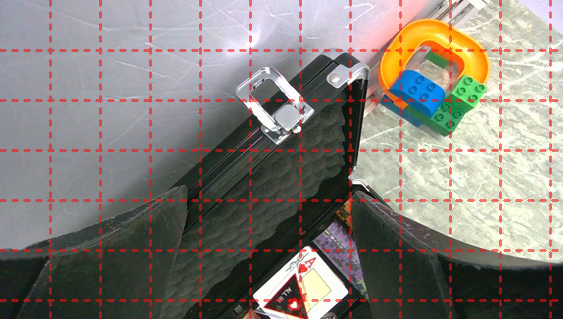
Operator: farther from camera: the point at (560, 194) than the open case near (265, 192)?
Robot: yes
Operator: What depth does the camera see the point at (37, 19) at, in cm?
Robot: 7.3
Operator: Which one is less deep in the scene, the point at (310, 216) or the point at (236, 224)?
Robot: point at (236, 224)
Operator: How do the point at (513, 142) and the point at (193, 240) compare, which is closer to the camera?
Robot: point at (193, 240)
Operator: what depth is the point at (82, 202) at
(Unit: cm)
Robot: 14.9
